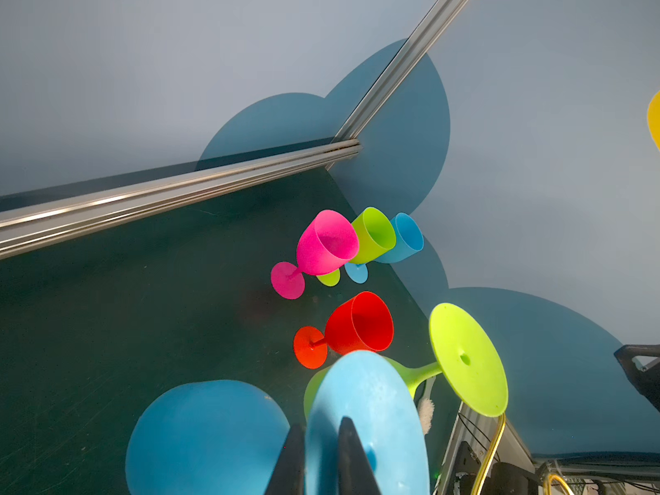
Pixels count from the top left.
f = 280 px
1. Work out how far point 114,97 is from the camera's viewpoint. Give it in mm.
289 millimetres
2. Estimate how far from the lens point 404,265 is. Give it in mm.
821 millimetres
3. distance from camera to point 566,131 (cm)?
54 centimetres
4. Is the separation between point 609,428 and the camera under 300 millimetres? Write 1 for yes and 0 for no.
0
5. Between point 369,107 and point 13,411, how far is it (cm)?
76 centimetres
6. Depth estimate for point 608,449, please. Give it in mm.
673 millimetres
